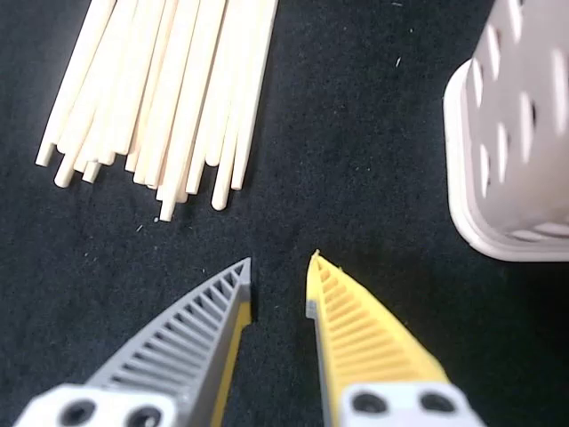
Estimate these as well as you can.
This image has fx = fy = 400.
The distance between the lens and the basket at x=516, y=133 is 7.7 centimeters.
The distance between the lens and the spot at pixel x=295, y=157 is 15.7 centimeters.
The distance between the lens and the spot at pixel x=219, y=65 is 16.7 centimeters.
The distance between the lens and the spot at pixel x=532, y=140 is 6.9 centimeters.
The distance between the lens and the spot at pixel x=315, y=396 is 14.0 centimeters.
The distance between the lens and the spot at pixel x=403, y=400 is 7.3 centimeters.
